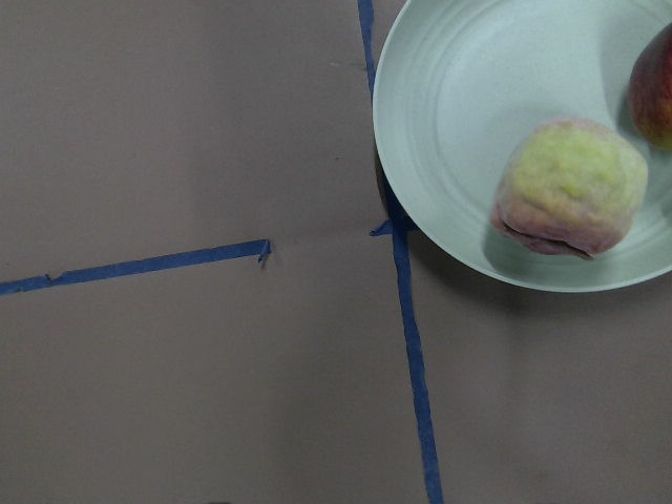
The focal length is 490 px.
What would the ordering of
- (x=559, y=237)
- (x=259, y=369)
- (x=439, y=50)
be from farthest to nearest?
(x=259, y=369), (x=439, y=50), (x=559, y=237)

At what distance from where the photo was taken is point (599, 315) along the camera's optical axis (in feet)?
0.998

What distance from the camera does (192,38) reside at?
0.362m

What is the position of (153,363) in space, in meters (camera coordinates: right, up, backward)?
(-0.135, -0.084, -0.358)

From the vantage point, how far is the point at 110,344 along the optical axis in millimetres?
365

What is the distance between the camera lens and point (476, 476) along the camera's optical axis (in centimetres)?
31.3

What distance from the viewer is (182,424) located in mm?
353

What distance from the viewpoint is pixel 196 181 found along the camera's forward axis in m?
0.358

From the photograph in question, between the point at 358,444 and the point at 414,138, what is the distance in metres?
0.208

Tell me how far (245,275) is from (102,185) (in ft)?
0.442

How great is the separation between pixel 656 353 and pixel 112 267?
0.376 meters

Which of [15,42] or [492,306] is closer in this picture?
[492,306]

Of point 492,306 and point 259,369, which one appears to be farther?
point 259,369

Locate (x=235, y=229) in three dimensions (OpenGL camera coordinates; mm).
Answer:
(-73, 15, -351)

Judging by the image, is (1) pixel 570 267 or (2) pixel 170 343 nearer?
(1) pixel 570 267

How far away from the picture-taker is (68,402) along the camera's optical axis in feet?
1.214

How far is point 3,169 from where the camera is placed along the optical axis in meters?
0.389

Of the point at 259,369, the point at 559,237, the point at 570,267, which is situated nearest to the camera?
the point at 559,237

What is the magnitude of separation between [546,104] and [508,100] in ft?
0.076

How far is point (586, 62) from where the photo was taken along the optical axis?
11.95 inches

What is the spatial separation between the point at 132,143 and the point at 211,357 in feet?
0.565

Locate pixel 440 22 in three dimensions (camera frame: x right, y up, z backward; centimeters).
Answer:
(6.6, 14.6, -31.1)

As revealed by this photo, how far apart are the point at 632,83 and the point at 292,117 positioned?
212 millimetres
